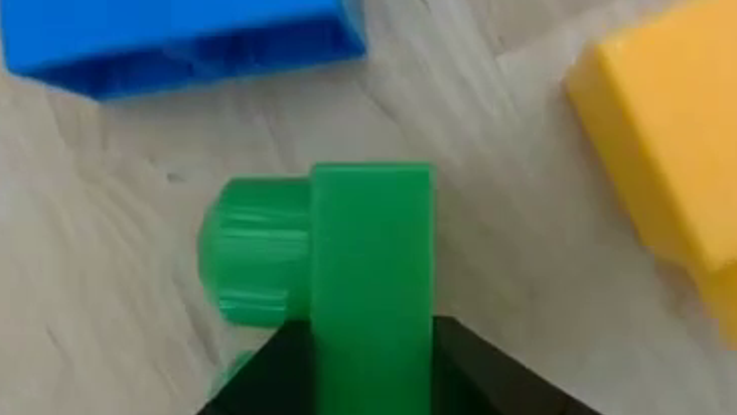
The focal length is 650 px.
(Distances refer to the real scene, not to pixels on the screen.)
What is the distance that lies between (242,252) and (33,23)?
56 mm

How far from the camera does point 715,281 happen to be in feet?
0.349

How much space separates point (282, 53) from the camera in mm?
129

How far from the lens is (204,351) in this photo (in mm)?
140

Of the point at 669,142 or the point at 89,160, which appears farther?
the point at 89,160

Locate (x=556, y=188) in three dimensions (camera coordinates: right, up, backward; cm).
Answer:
(3.6, 0.4, -13.0)

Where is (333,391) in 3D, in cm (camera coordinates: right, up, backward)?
(-0.5, -2.8, -9.7)

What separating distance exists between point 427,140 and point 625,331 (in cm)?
5.3

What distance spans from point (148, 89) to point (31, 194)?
4.1 cm

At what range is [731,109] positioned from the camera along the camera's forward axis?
9.7 cm

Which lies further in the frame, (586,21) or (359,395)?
(586,21)

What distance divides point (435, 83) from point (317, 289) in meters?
0.056

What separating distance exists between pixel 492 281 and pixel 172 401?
7.5 cm

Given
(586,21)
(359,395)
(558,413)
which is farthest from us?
(586,21)

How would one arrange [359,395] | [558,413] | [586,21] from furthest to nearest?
[586,21]
[359,395]
[558,413]

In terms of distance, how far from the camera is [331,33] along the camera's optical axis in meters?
0.125

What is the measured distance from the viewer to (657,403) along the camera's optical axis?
0.417 feet

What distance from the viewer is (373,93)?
135 millimetres

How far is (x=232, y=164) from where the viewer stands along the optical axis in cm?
14.0

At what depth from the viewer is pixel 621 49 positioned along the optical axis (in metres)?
0.099

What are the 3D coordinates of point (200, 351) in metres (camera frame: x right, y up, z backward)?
(-0.038, -0.032, -0.140)

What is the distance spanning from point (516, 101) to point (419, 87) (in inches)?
0.75

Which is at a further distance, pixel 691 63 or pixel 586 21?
pixel 586 21
